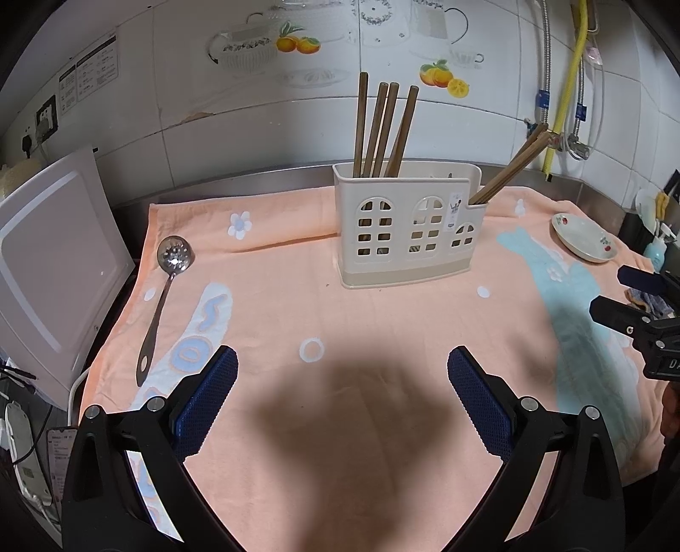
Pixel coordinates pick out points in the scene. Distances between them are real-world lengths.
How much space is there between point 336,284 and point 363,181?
142mm

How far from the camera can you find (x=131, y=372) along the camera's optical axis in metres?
0.219

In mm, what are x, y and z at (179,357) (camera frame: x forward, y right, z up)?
(246, -186, -94)

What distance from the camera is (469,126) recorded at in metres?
0.385

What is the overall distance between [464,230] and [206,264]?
383 mm

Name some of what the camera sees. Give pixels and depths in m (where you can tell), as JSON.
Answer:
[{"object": "white appliance", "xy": [51, 263]}, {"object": "steel slotted spoon", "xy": [163, 293], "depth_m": 0.327}, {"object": "cream utensil holder", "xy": [406, 231], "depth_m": 0.287}]

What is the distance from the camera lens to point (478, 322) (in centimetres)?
27.8

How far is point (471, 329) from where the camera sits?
0.270 meters

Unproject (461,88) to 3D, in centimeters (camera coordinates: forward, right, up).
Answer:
(33.7, 20.8, 32.6)

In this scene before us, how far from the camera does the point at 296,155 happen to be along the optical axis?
1.269 ft

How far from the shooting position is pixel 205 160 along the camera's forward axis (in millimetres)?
357

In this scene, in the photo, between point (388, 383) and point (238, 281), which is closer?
point (388, 383)

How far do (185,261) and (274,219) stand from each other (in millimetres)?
164

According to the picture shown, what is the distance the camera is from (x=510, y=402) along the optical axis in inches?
2.50

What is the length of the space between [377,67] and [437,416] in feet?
1.513

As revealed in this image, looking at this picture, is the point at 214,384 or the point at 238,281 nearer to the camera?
the point at 214,384

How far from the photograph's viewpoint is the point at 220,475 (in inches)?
5.95

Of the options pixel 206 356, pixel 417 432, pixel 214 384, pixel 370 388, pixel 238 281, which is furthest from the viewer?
pixel 238 281
